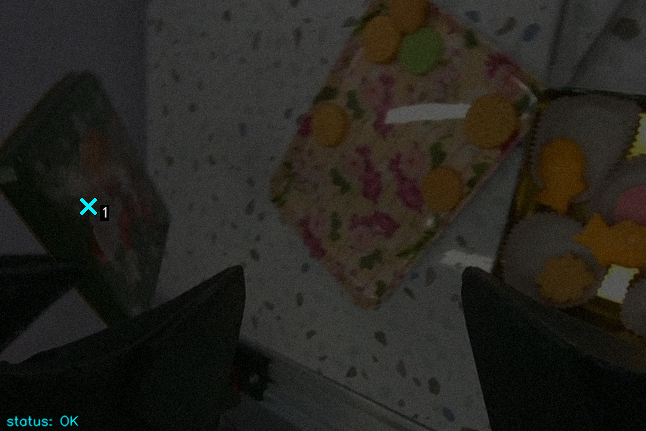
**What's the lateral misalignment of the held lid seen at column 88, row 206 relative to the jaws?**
Left by 186 mm.

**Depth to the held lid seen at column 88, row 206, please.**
296 mm.

